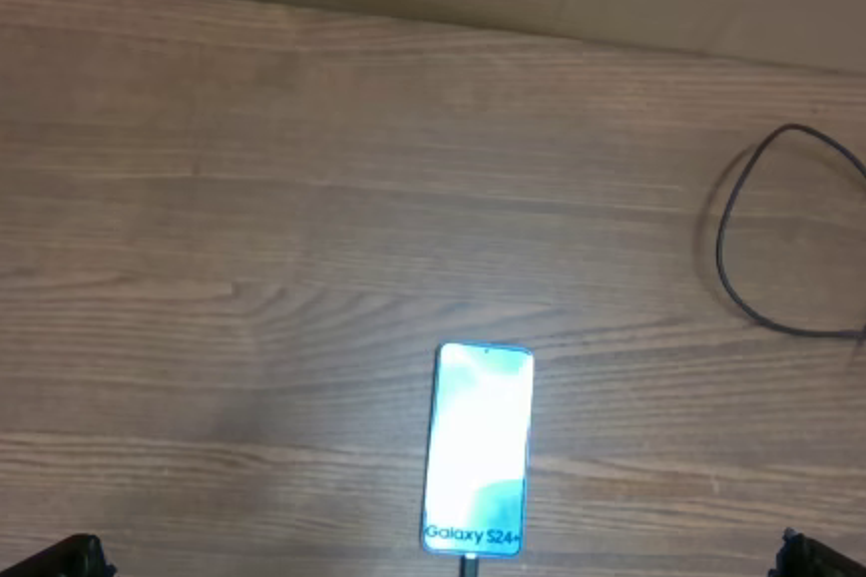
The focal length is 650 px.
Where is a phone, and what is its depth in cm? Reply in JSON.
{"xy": [477, 442], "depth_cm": 49.5}
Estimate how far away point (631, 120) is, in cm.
57.7
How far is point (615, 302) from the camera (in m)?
0.540
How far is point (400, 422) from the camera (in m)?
0.497
